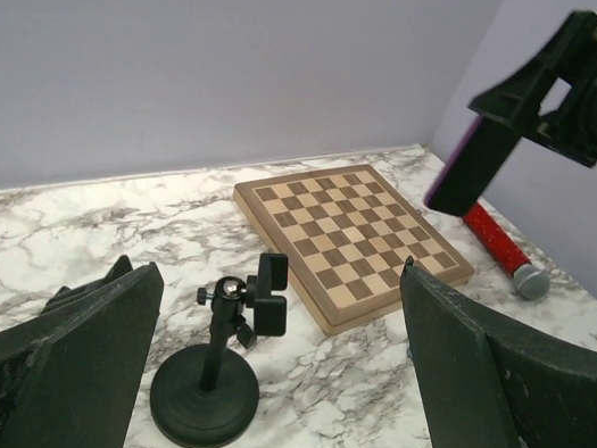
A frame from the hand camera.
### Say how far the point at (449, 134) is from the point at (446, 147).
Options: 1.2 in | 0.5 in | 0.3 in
1.2 in

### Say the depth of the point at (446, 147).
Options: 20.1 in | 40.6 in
40.6 in

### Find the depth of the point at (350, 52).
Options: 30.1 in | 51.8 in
30.1 in

